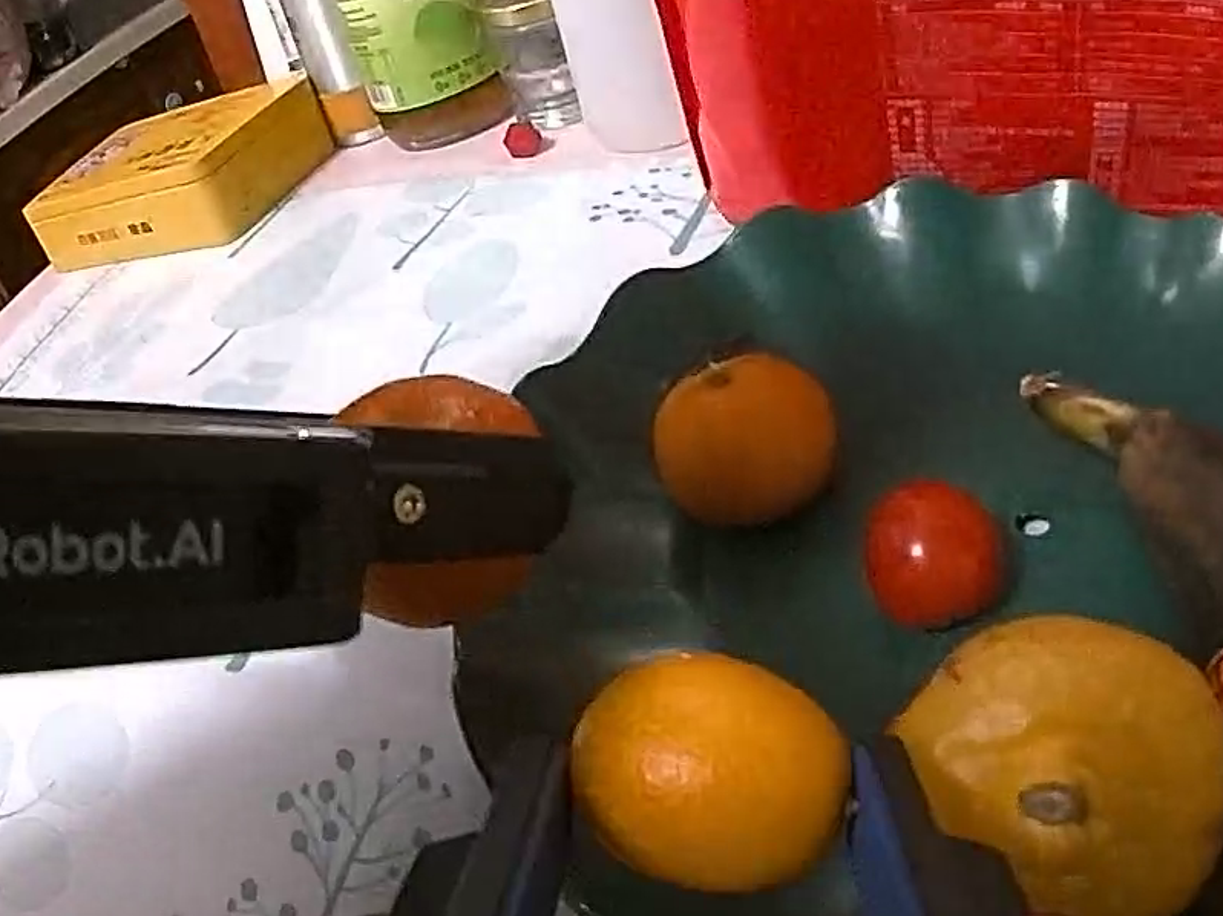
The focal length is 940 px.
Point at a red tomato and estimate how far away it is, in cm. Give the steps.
Pixel: (935, 552)
Edge pixels: (935, 480), (935, 630)
Span in the image = 630 - 480 = 150 px
True span: about 2.9 cm
Depth = focal length * true span / span in the image = 940 * 2.9 / 150 = 18.2 cm
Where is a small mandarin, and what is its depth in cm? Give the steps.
Pixel: (745, 440)
Edge pixels: (656, 474), (832, 408)
Span in the image = sqrt((832 - 656)^2 + (474 - 408)^2) = 188 px
True span: about 4.2 cm
Depth = focal length * true span / span in the image = 940 * 4.2 / 188 = 21.0 cm
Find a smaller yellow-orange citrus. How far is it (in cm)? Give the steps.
Pixel: (711, 772)
Edge pixels: (573, 773), (851, 773)
Span in the image = 851 - 573 = 278 px
True span: about 3.5 cm
Depth = focal length * true span / span in the image = 940 * 3.5 / 278 = 11.8 cm
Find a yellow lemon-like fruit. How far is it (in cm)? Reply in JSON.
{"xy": [1081, 768], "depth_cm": 11.5}
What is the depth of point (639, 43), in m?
0.346
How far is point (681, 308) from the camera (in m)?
0.254
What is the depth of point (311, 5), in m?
0.404
